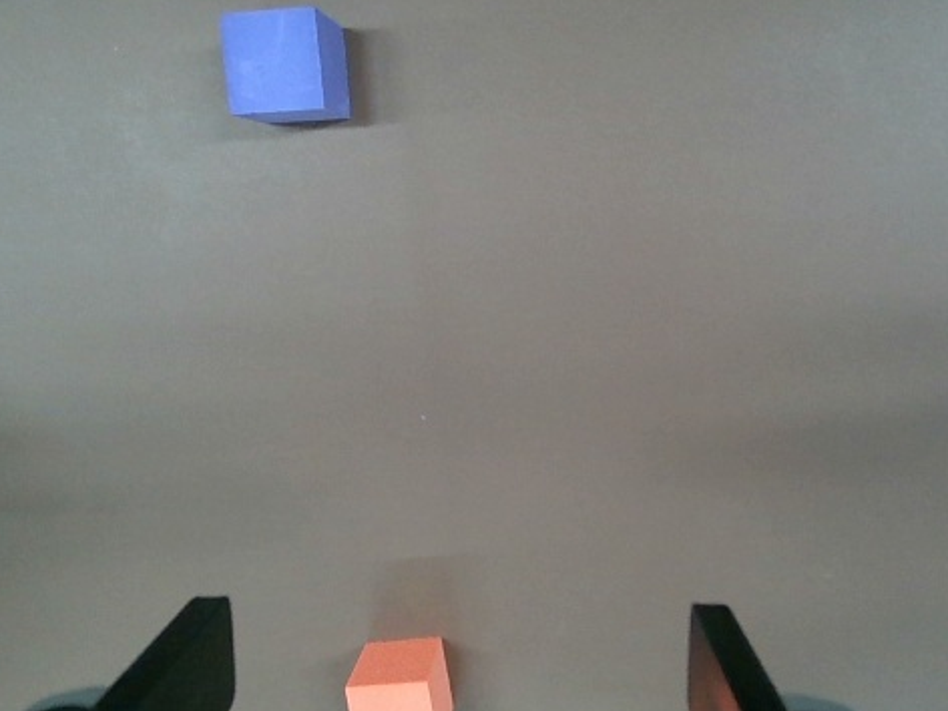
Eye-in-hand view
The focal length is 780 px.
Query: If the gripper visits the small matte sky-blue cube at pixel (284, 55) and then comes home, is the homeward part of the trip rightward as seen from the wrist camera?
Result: yes
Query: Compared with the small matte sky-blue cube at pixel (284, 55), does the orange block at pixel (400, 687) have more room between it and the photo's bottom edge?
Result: no
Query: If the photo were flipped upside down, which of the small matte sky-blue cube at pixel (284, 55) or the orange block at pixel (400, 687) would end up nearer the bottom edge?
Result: the small matte sky-blue cube
